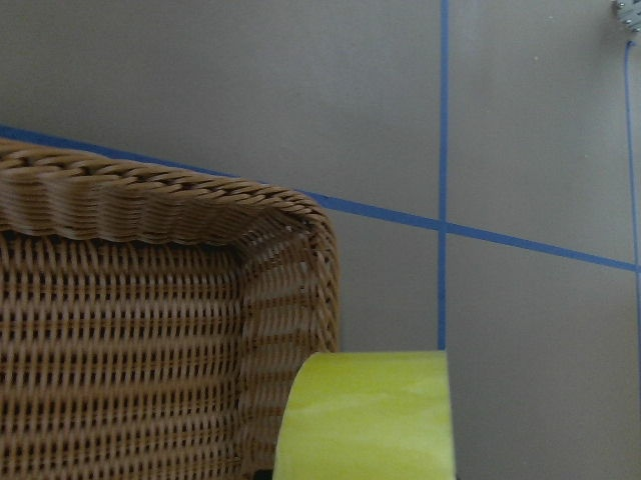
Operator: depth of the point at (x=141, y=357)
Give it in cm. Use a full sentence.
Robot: The point at (x=141, y=357) sits 26.9 cm from the camera.
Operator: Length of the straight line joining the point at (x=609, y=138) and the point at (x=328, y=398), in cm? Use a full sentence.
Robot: In the real scene, the point at (x=609, y=138) and the point at (x=328, y=398) are separated by 66.6 cm, point to point.
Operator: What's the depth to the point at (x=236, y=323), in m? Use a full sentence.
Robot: From where the picture was taken, the point at (x=236, y=323) is about 0.301 m away.
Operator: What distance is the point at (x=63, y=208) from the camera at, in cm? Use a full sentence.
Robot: The estimated depth of the point at (x=63, y=208) from the camera is 23.1 cm.
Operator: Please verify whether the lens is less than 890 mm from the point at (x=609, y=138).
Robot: yes
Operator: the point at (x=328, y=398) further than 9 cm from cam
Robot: yes
